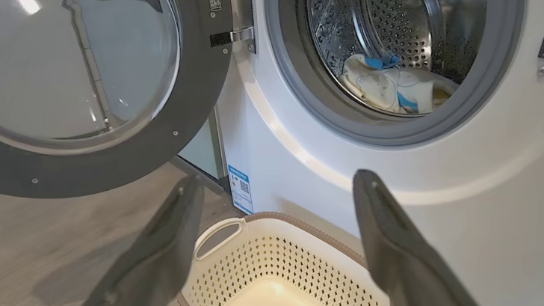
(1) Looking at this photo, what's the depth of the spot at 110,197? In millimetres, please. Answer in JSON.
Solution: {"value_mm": 957}
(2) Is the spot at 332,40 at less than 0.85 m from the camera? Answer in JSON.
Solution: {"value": true}
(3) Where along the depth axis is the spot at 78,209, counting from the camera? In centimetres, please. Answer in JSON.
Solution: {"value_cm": 92.3}
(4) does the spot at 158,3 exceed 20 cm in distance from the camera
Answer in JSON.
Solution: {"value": true}
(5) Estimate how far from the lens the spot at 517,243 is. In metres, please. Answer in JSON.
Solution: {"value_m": 0.386}
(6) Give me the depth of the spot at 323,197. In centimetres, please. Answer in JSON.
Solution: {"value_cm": 59.1}
